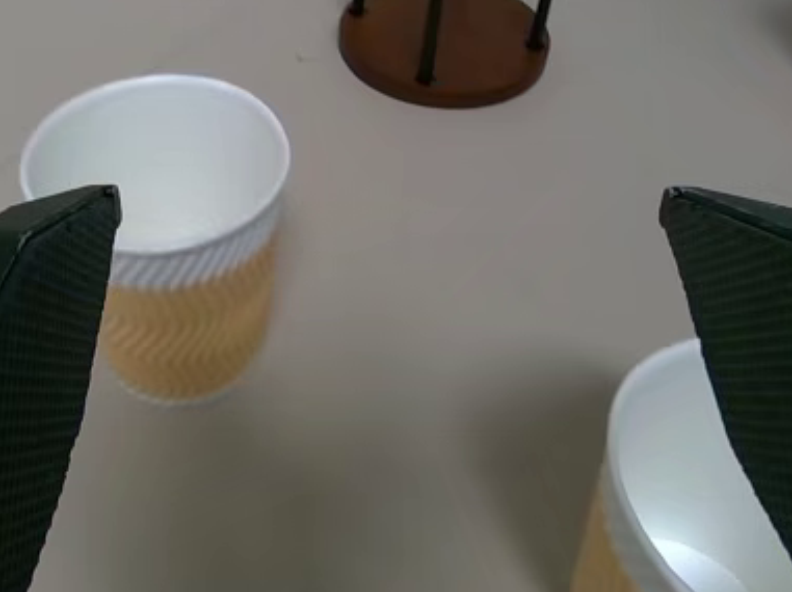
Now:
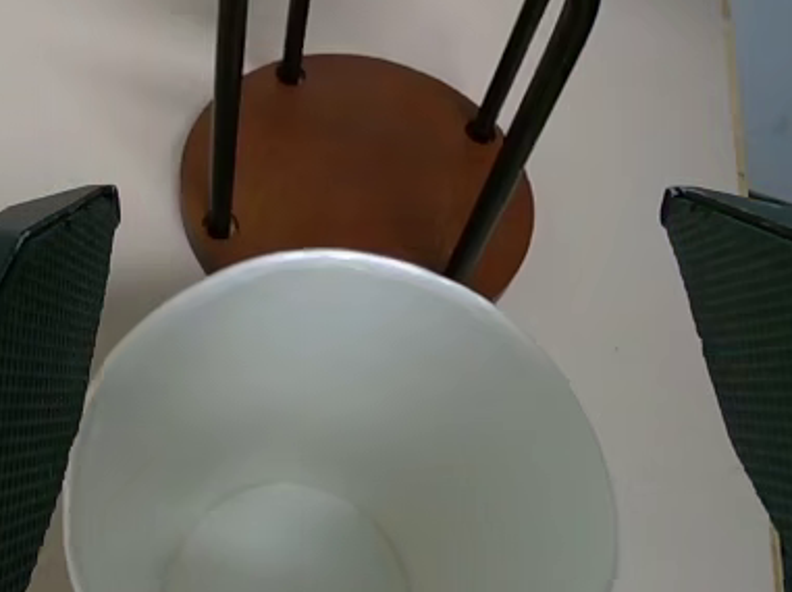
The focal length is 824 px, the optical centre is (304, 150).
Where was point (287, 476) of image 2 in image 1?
[677, 543]
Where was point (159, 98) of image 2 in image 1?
[568, 223]
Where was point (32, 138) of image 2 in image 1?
[466, 236]
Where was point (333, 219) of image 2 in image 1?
hidden
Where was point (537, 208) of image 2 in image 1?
out of view
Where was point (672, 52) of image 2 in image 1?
out of view
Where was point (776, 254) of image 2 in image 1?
on the gripper
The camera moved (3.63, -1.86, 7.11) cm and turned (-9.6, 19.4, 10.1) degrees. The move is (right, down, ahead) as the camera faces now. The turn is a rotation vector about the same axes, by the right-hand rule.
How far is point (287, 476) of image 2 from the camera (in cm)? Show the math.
In image 1: (677, 543)
Lens distortion: small
With the camera's turn undone = (677, 543) rotated by (9.6, -19.4, -10.1) degrees = (407, 320)
Shift in y = 320 - 476 = -156 px
Pixels from centre = 320 - 150 = 170 px
Depth = (focal length * move down - pixels from centre * move ahead) / shift = (824 * (-1.86) - 170 * 7.11) / (-156) = (-1532.64 - 1208.7) / (-156) = -2741.34 / (-156) = 17.6 cm
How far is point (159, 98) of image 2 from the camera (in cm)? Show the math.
In image 1: (568, 223)
Lens distortion: small
With the camera's turn undone = (568, 223) rotated by (9.6, -19.4, -10.1) degrees = (278, 63)
Shift in x = 278 - 159 = 119 px
Pixels from centre = 278 - 304 = -26 px
Depth = (focal length * move right - pixels from centre * move ahead) / shift = (824 * 3.63 - (-26) * 7.11) / 119 = (2991.12 - (-184.86)) / 119 = 3175.98 / 119 = 26.7 cm
